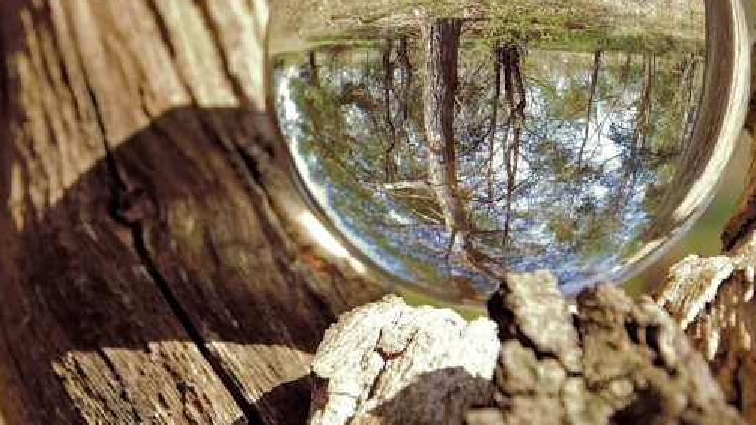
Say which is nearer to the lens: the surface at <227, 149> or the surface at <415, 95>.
Of the surface at <227, 149> and the surface at <415, 95>, the camera is closer to the surface at <415, 95>.
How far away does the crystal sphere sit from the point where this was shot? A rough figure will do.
Measured from the camera, the crystal sphere is 7 in away.
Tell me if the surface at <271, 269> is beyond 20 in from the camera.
No
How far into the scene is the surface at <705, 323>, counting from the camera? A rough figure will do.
The picture puts the surface at <705, 323> at a depth of 7 in.
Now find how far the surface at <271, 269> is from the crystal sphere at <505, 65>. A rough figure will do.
The surface at <271, 269> lies at a distance from the crystal sphere at <505, 65> of about 3 in.
